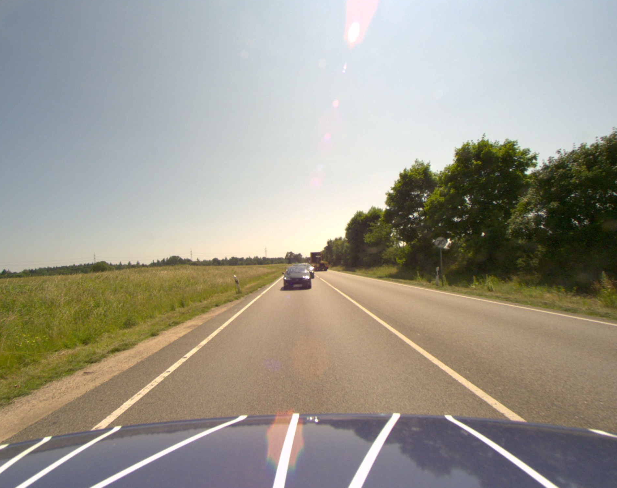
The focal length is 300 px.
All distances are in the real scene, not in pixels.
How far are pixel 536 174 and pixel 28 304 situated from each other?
21.8 meters

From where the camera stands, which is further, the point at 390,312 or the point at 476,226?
the point at 476,226

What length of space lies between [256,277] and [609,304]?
25.0 meters

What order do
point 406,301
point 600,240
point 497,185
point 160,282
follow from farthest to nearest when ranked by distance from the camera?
point 497,185, point 160,282, point 600,240, point 406,301

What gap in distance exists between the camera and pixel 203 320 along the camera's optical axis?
944 cm

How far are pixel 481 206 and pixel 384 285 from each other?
857 cm

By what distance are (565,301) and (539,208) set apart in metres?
6.80

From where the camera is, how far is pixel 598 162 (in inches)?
527

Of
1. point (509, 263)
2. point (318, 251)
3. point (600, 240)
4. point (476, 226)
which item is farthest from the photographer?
point (318, 251)

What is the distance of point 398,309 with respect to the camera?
32.0 ft

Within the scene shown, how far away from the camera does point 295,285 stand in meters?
17.3

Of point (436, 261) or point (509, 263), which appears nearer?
point (509, 263)

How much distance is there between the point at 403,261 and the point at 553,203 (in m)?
17.7

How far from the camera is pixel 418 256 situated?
1190 inches

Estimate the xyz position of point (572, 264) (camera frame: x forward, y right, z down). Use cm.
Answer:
(1535, 1311, 106)

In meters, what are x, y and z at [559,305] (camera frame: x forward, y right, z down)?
(9.47, 7.80, 1.95)

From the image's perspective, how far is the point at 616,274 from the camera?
1203 cm

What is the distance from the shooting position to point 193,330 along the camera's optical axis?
8156mm

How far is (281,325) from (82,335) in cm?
510

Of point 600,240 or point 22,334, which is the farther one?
point 600,240

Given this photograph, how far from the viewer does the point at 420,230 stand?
1149 inches

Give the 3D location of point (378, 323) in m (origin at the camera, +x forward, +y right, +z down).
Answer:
(7.66, 1.79, 2.09)

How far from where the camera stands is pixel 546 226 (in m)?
14.7
